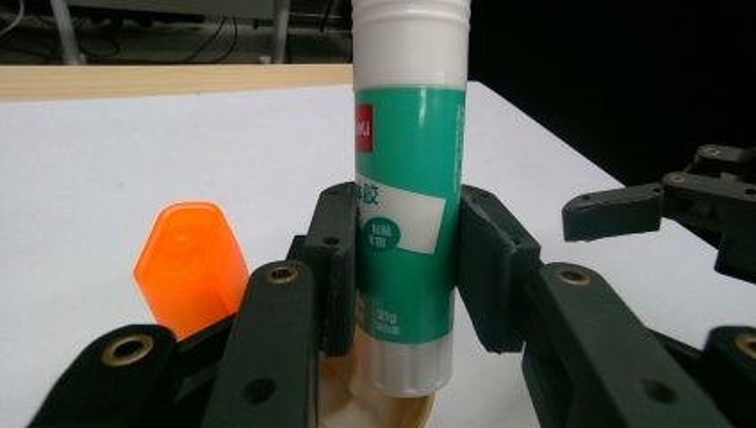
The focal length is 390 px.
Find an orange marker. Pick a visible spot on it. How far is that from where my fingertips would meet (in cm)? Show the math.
Where the fingertips would meet: pixel (412, 221), depth ~ 11.2 cm
Orange marker: pixel (189, 270), depth ~ 7.2 cm
Forward = object depth - fingertip depth = 7.2 - 11.2 = -4.0 cm
Right of the fingertips ~ -4.5 cm
Down from the fingertips ~ 0.9 cm
Total distance = sqrt(forward**2 + right**2 + down**2) = sqrt((-4.0)**2 + (-4.5)**2 + 0.9**2) = 6.1 cm
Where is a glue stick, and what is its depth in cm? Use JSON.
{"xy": [410, 31], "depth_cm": 8.2}
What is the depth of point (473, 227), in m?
0.090
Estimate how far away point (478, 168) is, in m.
0.386
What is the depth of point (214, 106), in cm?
34.5
